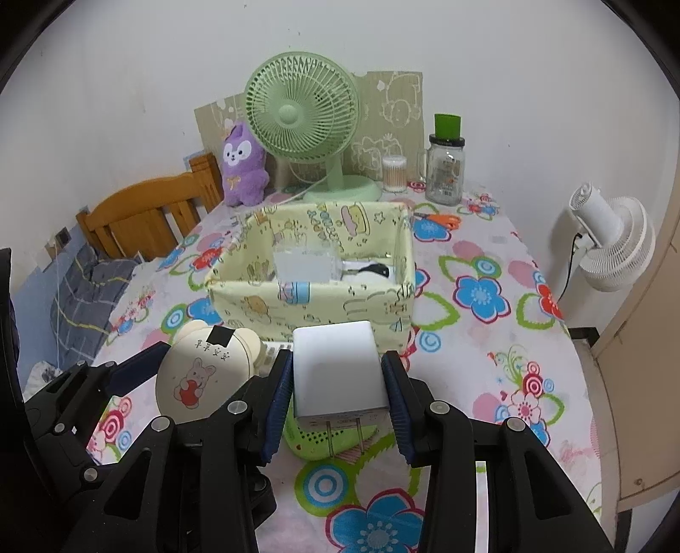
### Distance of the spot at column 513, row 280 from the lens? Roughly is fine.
about 32 centimeters

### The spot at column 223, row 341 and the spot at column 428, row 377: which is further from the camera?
the spot at column 428, row 377

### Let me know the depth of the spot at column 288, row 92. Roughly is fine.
about 31 centimeters

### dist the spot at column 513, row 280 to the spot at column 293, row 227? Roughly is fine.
about 32 centimeters

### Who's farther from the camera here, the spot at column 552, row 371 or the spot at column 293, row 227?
the spot at column 293, row 227

